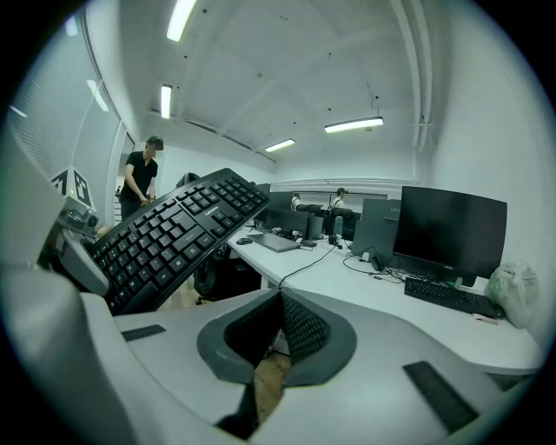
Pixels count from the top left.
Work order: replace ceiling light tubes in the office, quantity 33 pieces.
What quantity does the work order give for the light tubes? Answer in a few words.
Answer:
33 pieces
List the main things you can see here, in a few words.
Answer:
Keyboards, monitors, desks, people, plastic bag, ceiling lights
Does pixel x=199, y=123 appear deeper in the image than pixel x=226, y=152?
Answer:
No
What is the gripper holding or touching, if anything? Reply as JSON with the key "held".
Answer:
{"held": "black keyboard"}
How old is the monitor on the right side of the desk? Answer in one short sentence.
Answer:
I can't tell its age from the photo.
